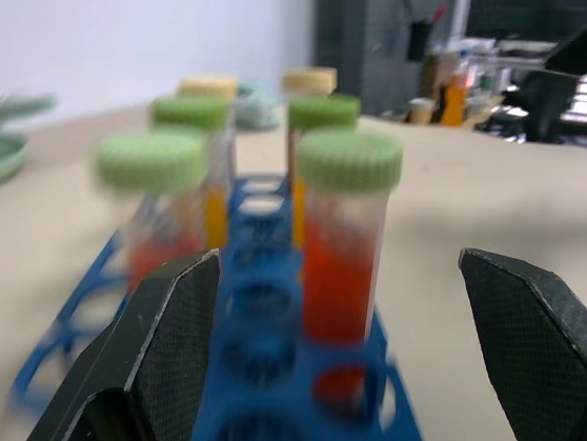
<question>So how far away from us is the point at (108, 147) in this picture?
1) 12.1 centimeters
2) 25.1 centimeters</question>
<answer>1) 12.1 centimeters</answer>
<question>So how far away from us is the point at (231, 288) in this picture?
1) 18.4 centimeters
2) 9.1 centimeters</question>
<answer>1) 18.4 centimeters</answer>
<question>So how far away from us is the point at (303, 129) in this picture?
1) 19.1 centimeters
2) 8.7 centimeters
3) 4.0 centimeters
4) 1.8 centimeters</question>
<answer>1) 19.1 centimeters</answer>
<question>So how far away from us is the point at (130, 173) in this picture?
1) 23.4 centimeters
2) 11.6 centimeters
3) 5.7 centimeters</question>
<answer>2) 11.6 centimeters</answer>
